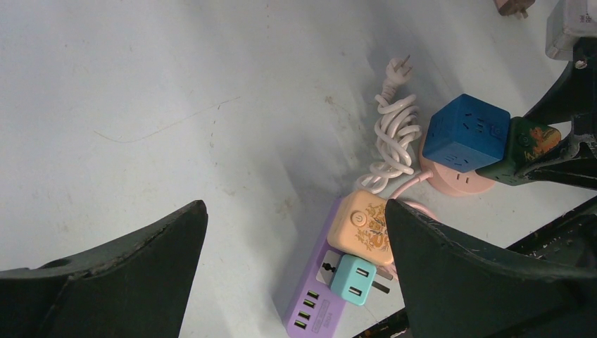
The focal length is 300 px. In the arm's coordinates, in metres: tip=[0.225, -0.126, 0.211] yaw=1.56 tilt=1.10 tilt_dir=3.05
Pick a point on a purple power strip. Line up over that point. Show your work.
Purple power strip: pixel (312, 318)
Spot straight below the gripper: (271, 222)
Offset right in the picture ~ 0.041 m
Offset up in the picture ~ -0.098 m
Picture right, in the arm's axes = (cos(yaw), sin(yaw)) = (cos(1.56), sin(1.56)) = (0.011, 1.000)
Picture up, in the arm's axes = (-sin(yaw), cos(yaw)) = (-1.000, 0.011)
Move = offset right * picture right + offset up * picture up = 0.041 * (0.011, 1.000) + (-0.098) * (-1.000, 0.011) = (0.098, 0.040) m
New position = tip + move = (0.225, -0.126) + (0.098, 0.040) = (0.323, -0.086) m
Distance to move = sqrt(0.098**2 + 0.040**2) = 0.106 m
Lined up before moving (within 0.02 m)? 0.106 >= 0.02, so no
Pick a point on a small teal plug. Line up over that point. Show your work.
Small teal plug: pixel (355, 271)
Spot straight below the gripper: (271, 222)
Offset right in the picture ~ 0.074 m
Offset up in the picture ~ -0.047 m
Picture right, in the arm's axes = (cos(yaw), sin(yaw)) = (cos(1.56), sin(1.56)) = (0.011, 1.000)
Picture up, in the arm's axes = (-sin(yaw), cos(yaw)) = (-1.000, 0.011)
Move = offset right * picture right + offset up * picture up = 0.074 * (0.011, 1.000) + (-0.047) * (-1.000, 0.011) = (0.048, 0.073) m
New position = tip + move = (0.225, -0.126) + (0.048, 0.073) = (0.273, -0.053) m
Distance to move = sqrt(0.048**2 + 0.073**2) = 0.087 m
Lined up before moving (within 0.02 m)? 0.087 >= 0.02, so no
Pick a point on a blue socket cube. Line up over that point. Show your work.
Blue socket cube: pixel (467, 133)
Spot straight below the gripper: (271, 222)
Offset right in the picture ~ 0.190 m
Offset up in the picture ~ 0.085 m
Picture right, in the arm's axes = (cos(yaw), sin(yaw)) = (cos(1.56), sin(1.56)) = (0.011, 1.000)
Picture up, in the arm's axes = (-sin(yaw), cos(yaw)) = (-1.000, 0.011)
Move = offset right * picture right + offset up * picture up = 0.190 * (0.011, 1.000) + 0.085 * (-1.000, 0.011) = (-0.083, 0.191) m
New position = tip + move = (0.225, -0.126) + (-0.083, 0.191) = (0.142, 0.065) m
Distance to move = sqrt((-0.083)**2 + 0.191**2) = 0.208 m
Lined up before moving (within 0.02 m)? 0.208 >= 0.02, so no
